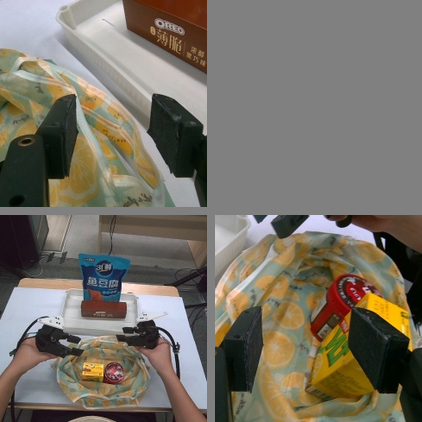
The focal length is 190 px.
Q: Tell me the distance between the camera and the carton at pixel (346,357). [inches]
A: 6.1 inches.
Q: Tell me the distance between the camera and the can at pixel (339,304). [inches]
A: 8.1 inches.
Q: Tell me the distance between the camera and the surface at (269,381). [inches]
A: 5.1 inches.
Q: Tell me the distance between the camera and the surface at (321,378). [inches]
A: 7.0 inches.
